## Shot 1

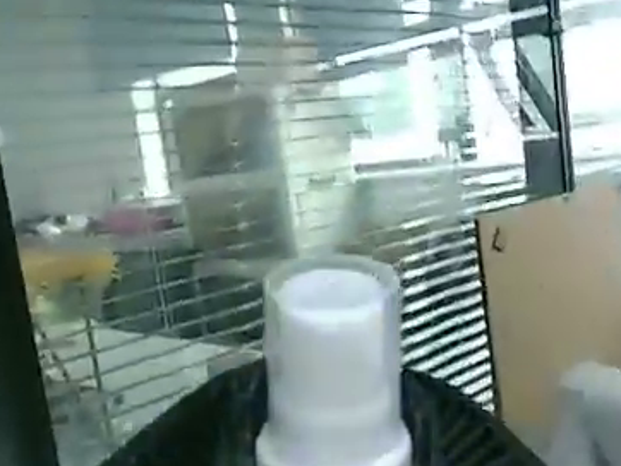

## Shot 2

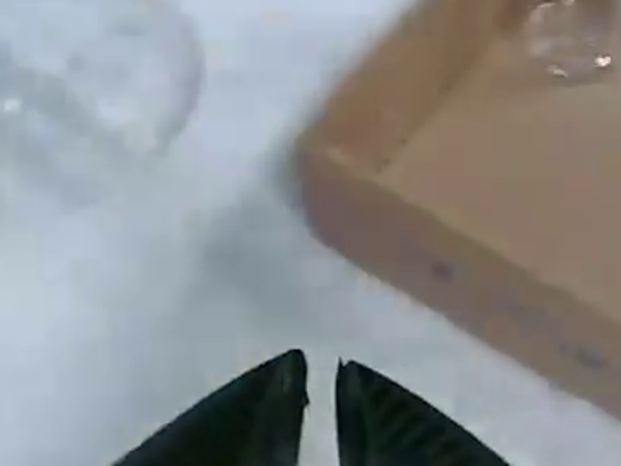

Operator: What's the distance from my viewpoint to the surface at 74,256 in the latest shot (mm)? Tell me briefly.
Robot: About 265 mm from the camera.
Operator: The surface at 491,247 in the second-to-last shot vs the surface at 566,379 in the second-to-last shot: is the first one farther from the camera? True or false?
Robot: true
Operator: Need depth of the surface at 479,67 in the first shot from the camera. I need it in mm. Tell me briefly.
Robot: Somewhere near 1111 mm.
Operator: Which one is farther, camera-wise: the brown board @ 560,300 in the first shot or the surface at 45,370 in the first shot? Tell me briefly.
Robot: My answer is the brown board @ 560,300 in the first shot.
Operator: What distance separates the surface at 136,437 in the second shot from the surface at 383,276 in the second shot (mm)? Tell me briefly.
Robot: Around 88 mm, point to point.
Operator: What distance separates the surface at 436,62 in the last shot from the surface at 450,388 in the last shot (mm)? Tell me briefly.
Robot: Around 113 mm, point to point.
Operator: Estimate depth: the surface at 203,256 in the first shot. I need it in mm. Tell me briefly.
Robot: It's roughly 810 mm from the lens.
